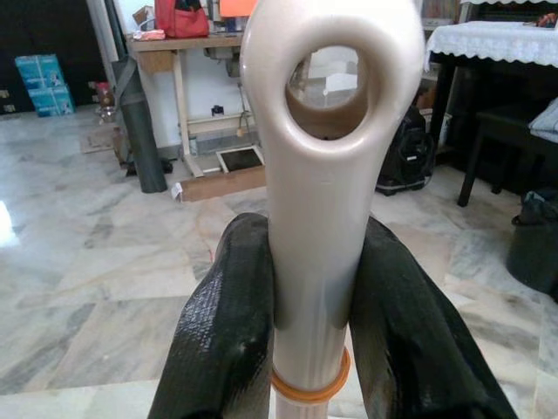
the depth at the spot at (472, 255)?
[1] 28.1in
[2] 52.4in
2
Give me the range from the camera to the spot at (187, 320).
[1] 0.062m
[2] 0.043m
1
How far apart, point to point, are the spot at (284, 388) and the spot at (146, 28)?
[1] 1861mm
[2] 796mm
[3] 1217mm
1
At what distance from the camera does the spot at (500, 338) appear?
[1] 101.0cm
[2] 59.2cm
1
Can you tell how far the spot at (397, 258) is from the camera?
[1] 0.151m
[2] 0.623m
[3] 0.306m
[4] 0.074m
4
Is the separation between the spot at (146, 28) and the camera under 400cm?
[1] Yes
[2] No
1
